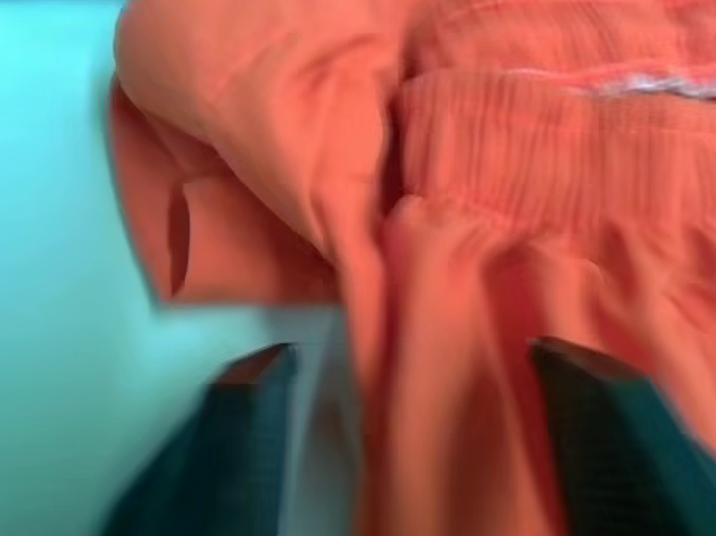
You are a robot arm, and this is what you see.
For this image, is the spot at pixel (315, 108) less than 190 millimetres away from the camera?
Yes.
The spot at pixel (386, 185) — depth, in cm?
Estimated at 12.9 centimetres.
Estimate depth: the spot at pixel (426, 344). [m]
Maybe 0.102 metres.
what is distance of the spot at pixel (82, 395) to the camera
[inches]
I'd estimate 4.1 inches.
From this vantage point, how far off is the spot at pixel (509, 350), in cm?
I'd estimate 10.9 centimetres.
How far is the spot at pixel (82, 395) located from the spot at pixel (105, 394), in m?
My estimate is 0.004 metres.
